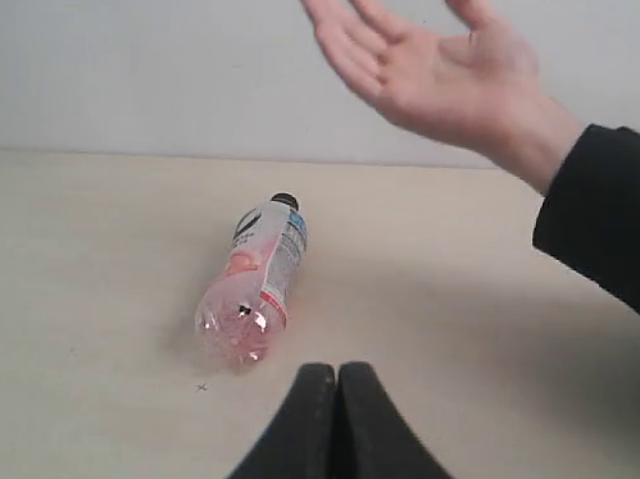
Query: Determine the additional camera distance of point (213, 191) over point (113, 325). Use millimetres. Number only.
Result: 203
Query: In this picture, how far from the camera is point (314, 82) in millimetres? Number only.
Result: 735
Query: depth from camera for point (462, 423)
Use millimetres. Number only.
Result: 413
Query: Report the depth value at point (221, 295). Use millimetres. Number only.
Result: 468
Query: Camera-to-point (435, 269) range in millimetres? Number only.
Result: 564
